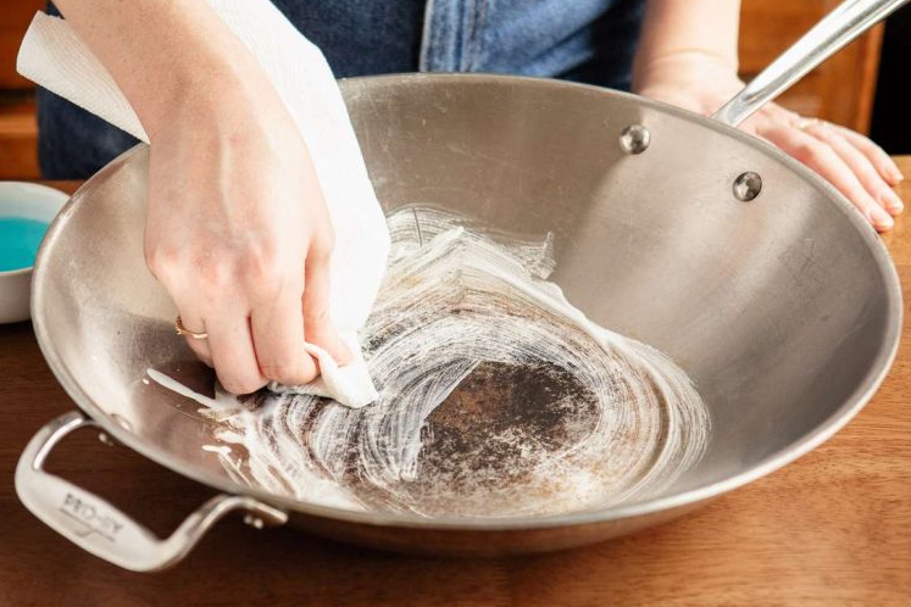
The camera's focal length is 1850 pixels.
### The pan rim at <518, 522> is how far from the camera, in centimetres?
About 61.0 cm

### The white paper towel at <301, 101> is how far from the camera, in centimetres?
About 79.1 cm

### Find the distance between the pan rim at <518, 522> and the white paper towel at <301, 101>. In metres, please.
About 0.253 m

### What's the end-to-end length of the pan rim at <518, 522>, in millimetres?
About 289 mm

